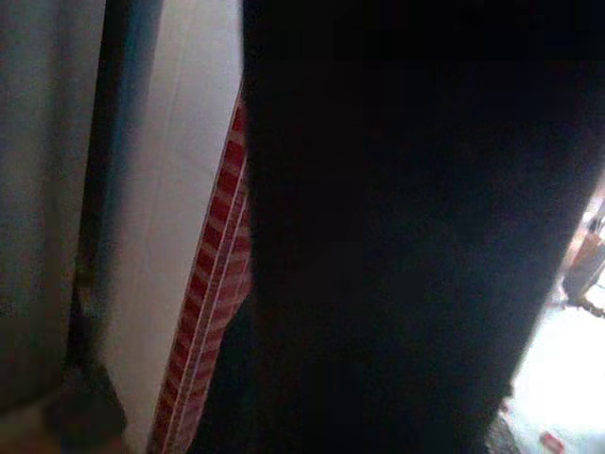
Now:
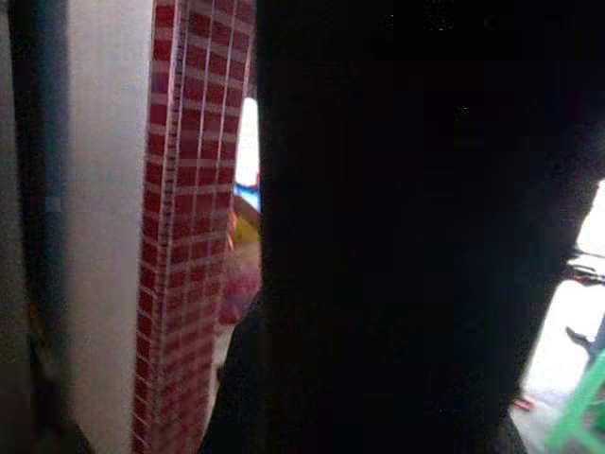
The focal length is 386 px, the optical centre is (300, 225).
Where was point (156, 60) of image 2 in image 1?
out of view
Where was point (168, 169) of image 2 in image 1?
hidden
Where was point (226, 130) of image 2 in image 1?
hidden
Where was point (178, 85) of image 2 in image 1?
hidden
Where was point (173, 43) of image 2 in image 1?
out of view
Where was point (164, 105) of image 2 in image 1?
hidden
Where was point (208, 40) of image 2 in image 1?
out of view
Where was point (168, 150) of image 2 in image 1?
hidden
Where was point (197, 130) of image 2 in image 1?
hidden
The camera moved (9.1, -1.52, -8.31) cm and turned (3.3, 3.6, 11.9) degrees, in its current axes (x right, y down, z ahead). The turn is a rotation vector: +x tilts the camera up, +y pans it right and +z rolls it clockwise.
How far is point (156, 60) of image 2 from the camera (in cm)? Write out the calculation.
In image 1: out of view, so can't triangulate
Depth by eye ≈ 60.6 cm
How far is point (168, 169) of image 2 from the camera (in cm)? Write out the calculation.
In image 1: hidden, so can't triangulate
Depth by eye ≈ 62.8 cm
